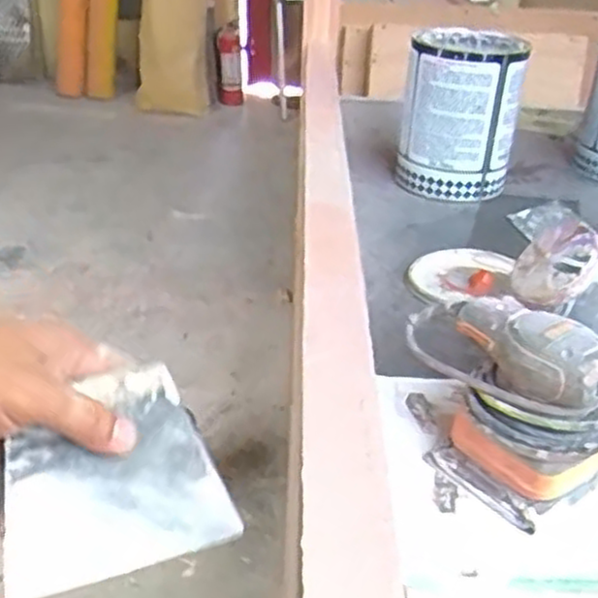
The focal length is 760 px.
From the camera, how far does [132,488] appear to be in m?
0.373

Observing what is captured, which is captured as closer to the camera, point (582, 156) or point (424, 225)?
point (424, 225)

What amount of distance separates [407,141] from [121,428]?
2.677 ft

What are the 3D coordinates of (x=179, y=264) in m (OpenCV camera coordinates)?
(-0.369, -0.105, 2.374)

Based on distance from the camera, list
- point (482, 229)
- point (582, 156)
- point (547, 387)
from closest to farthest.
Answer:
point (547, 387), point (482, 229), point (582, 156)

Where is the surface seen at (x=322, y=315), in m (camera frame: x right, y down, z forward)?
(0.018, 0.013, 0.581)

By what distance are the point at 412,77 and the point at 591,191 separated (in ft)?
1.041

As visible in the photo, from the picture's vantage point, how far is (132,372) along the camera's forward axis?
39.9 cm

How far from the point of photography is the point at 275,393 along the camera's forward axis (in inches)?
73.79

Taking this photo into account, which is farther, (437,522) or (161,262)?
(161,262)

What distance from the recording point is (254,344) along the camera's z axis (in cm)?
195.4

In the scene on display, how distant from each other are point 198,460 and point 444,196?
2.495 ft

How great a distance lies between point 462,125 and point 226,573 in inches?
37.83

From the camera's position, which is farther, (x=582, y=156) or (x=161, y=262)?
(x=161, y=262)

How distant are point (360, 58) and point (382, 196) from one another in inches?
37.07

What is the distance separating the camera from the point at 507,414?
52.7cm

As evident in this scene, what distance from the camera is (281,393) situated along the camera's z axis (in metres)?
1.871

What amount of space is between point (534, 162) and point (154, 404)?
3.221 ft

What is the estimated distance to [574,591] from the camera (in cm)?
36.4

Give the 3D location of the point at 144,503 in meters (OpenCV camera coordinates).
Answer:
(-0.077, 0.102, 0.370)

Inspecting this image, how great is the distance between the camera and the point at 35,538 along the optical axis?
340mm

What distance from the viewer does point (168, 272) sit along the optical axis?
2.320m

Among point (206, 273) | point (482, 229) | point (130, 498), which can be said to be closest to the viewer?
point (130, 498)
